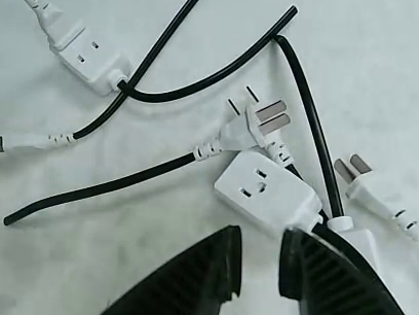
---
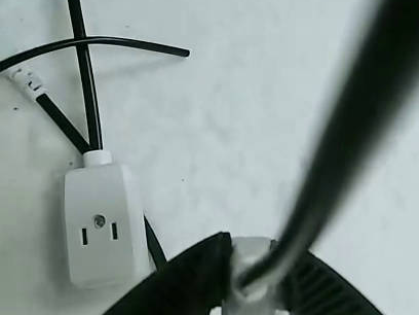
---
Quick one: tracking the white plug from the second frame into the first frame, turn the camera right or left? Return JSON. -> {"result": "right"}
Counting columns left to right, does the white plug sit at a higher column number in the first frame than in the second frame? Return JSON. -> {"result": "yes"}
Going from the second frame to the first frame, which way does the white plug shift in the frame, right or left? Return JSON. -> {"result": "right"}
